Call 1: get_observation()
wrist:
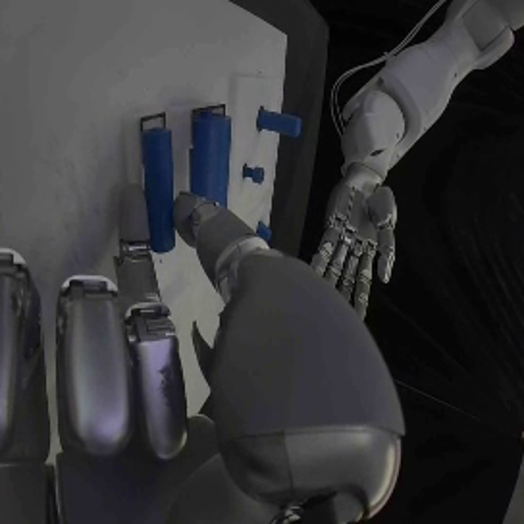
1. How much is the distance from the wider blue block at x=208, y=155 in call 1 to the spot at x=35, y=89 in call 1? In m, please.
0.099 meters
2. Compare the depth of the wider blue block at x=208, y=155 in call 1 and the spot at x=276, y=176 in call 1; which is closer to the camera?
the wider blue block at x=208, y=155 in call 1
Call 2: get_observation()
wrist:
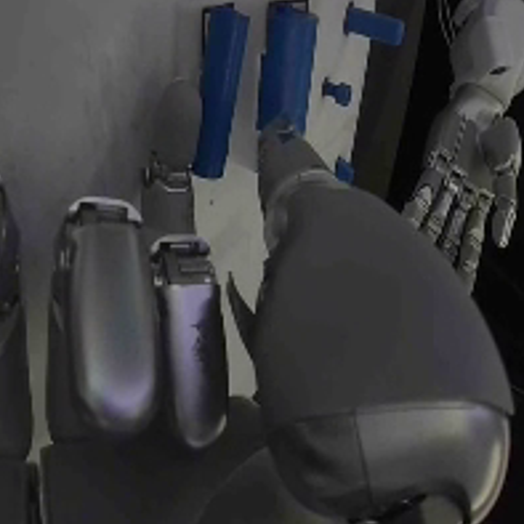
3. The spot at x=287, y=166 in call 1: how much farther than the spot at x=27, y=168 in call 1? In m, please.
0.366 meters
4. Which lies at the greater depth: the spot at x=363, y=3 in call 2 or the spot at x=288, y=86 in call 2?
the spot at x=363, y=3 in call 2
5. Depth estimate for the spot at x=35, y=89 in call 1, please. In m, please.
0.064 meters
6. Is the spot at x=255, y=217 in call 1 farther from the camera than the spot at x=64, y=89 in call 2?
yes
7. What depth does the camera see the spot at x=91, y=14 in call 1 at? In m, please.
0.077 meters
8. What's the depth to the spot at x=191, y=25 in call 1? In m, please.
0.139 meters
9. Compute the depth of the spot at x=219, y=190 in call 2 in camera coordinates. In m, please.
0.183 meters
